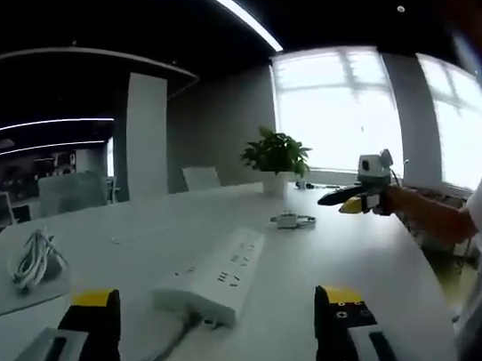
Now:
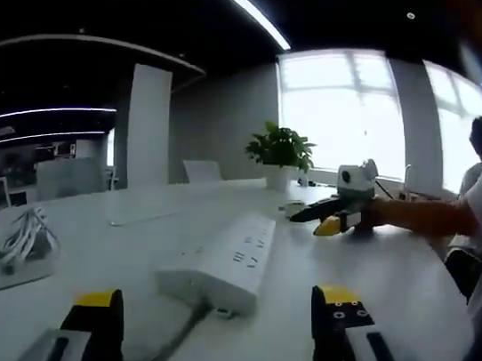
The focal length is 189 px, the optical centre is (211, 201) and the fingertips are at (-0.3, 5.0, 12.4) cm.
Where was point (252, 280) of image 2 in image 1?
[233, 297]
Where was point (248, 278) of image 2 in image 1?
[230, 296]
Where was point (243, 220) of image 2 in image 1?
[233, 236]
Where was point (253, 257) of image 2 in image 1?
[235, 276]
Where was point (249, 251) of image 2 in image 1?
[233, 270]
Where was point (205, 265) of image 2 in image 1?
[195, 284]
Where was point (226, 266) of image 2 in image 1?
[212, 285]
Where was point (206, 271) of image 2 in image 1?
[195, 291]
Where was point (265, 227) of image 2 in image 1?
[253, 242]
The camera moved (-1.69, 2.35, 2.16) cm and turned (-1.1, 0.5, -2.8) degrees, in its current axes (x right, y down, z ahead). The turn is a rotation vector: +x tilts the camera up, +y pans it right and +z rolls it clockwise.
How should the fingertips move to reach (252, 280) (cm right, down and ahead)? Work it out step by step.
Match in image 1: (233, 297)
Lens distortion: significant, but it mostly cancels in the depth
Corrected for the turn = (233, 297) rotated by (1.1, -0.5, 2.8) degrees = (227, 293)
Disparity in x = 227 − 252 = -25 px
Pixels from centre = 227 − 211 = 16 px
Depth = (focal length × move right − pixels from centre × move ahead) ÷ disparity = (189 × (-1.69) − 16 × 2.16) ÷ (-25) = (-319.41 − 34.56) ÷ (-25) = -353.97 ÷ (-25) = 14.2 cm
Right of the camera ≈ 3.3 cm
Down from the camera ≈ 6.4 cm
Offset = (right, down, depth) − fingertips = (3.3, 6.4, 14.2) − (-0.3, 5.0, 12.4) = (3.6, 1.4, 1.8) cm
Between the fingers? no
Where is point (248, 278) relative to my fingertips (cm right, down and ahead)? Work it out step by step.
Match in image 1: (230, 296)
Lens distortion: small
Corrected for the turn = (230, 296) rotated by (1.1, -0.5, 2.8) degrees = (224, 292)
Disparity in x = 224 − 248 = -24 px
Pixels from centre = 224 − 211 = 13 px
Depth = (focal length × move right − pixels from centre × move ahead) ÷ disparity = (189 × (-1.69) − 13 × 2.16) ÷ (-24) = (-319.41 − 28.08) ÷ (-24) = -347.49 ÷ (-24) = 14.5 cm
Right of the camera ≈ 3.1 cm
Down from the camera ≈ 6.4 cm
Offset = (right, down, depth) − fingertips = (3.1, 6.4, 14.5) − (-0.3, 5.0, 12.4) = (3.4, 1.4, 2.1) cm
Between the fingers? no
